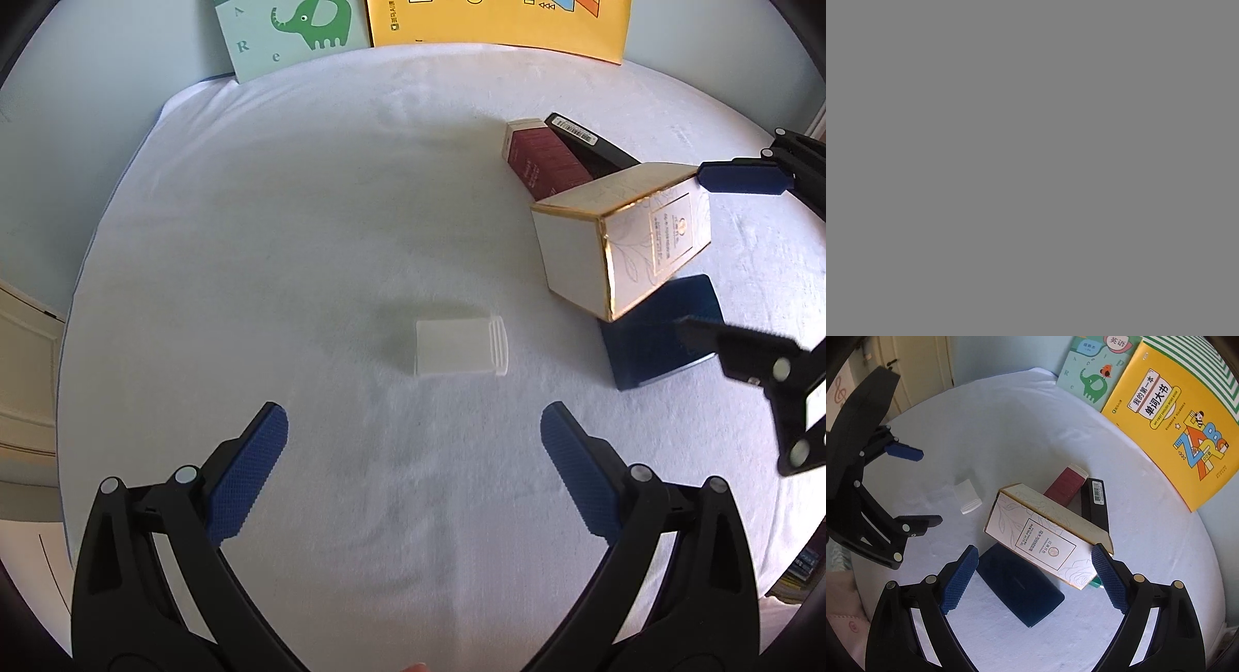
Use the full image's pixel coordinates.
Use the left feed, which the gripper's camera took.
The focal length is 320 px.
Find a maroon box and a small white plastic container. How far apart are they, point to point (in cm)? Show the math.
Maroon box: pixel (542, 156), depth ≈ 15.1 cm
Small white plastic container: pixel (461, 346), depth ≈ 14.8 cm
Offset across the image ≈ 11.6 cm
Depth offset = 15.1 - 14.8 = 0.3 cm
Total distance = √(offset across the image² + depth offset²) = √(11.6² + 0.3²) = 11.6 cm
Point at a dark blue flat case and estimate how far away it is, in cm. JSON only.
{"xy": [661, 331], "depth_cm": 12.5}
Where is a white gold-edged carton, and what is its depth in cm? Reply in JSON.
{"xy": [625, 243], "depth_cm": 10.2}
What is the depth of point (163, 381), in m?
0.15
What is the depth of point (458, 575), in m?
0.11
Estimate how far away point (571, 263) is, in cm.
12.3
